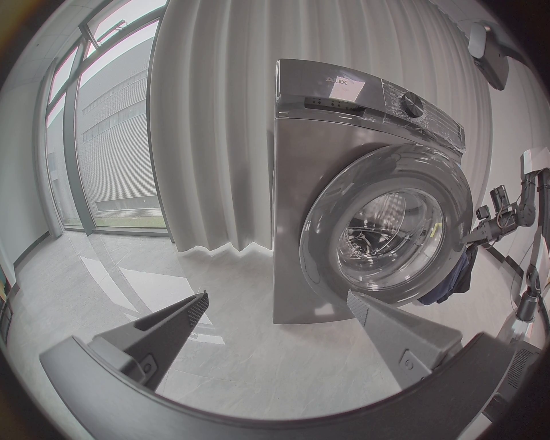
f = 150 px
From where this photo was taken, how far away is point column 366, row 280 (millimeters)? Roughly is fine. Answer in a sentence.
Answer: Its depth is about 414 millimeters.
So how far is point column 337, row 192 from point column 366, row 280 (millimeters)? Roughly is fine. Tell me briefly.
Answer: Close to 336 millimeters.
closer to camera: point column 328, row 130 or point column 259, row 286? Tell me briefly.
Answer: point column 328, row 130
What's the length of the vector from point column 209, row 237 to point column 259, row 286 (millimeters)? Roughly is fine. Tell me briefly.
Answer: About 451 millimeters apart.
